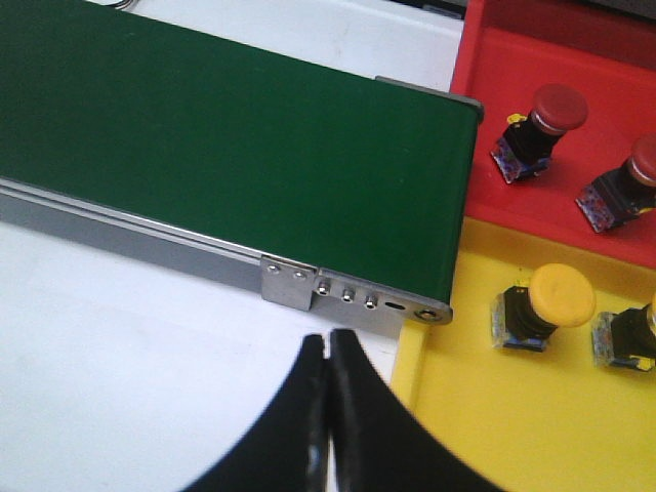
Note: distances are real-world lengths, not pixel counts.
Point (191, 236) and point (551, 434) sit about 254 mm from each other.
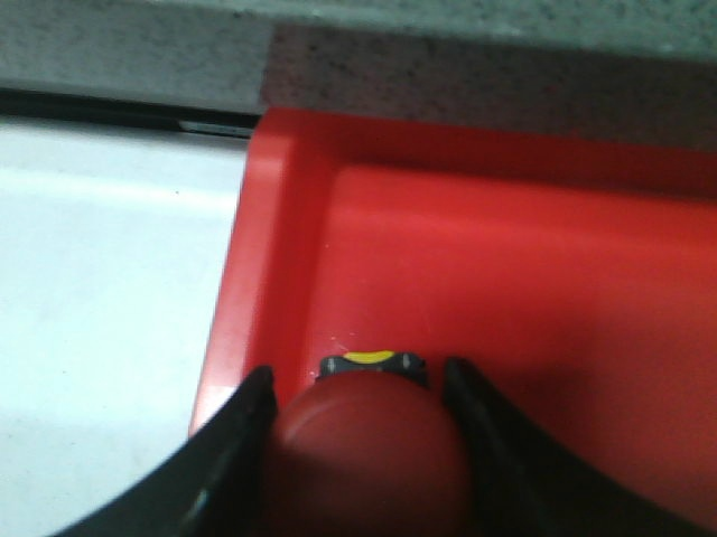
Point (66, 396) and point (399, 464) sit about 141 mm from each other.
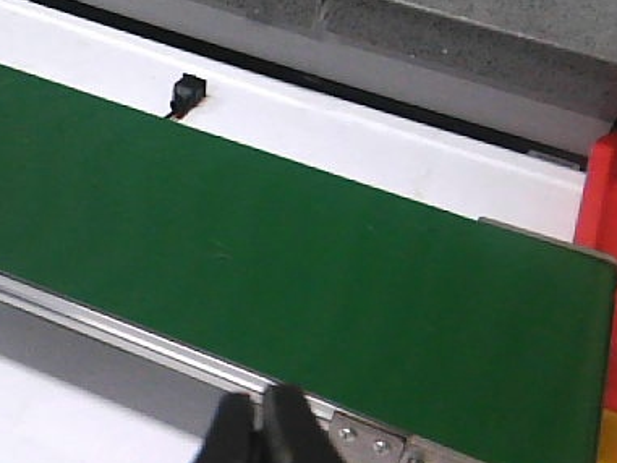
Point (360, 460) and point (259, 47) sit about 386 mm from each other.
